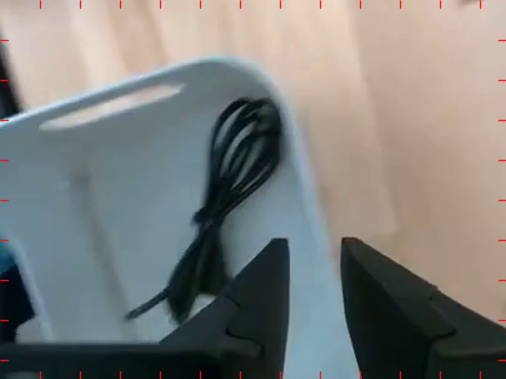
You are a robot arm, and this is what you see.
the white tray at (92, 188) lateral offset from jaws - 11.3 cm to the left
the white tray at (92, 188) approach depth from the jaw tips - 11.3 cm
